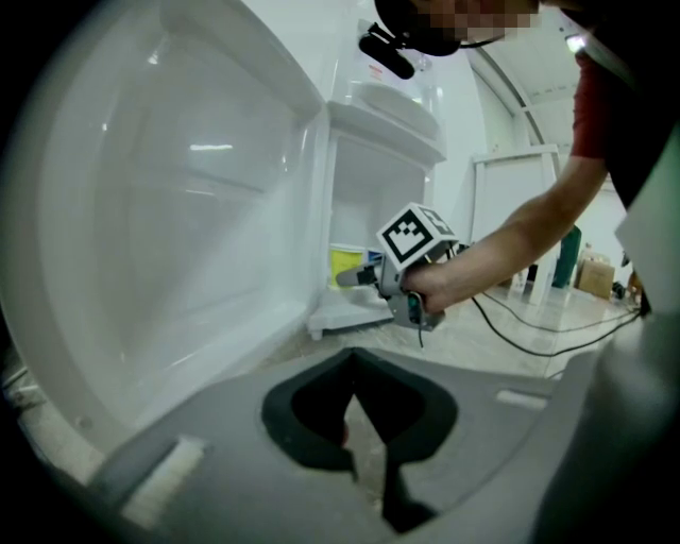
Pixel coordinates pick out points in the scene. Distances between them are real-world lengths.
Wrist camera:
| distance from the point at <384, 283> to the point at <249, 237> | 17.9 cm |
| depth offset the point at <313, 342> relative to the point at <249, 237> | 9.6 cm |
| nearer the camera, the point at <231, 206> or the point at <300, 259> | the point at <231, 206> |
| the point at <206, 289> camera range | 11.8 cm |
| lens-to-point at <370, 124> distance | 24.3 cm |
